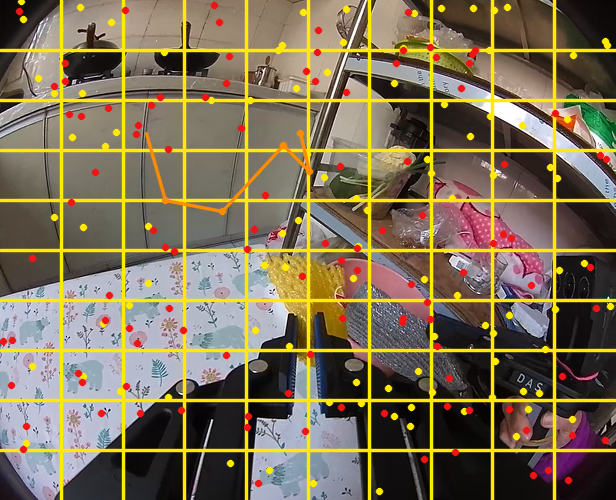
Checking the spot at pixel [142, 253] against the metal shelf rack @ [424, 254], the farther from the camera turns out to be the spot at pixel [142, 253].
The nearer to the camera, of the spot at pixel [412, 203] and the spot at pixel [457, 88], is the spot at pixel [457, 88].
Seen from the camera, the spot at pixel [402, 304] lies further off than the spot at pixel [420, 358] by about 0.287 m.
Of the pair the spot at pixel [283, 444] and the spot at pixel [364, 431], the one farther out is the spot at pixel [283, 444].
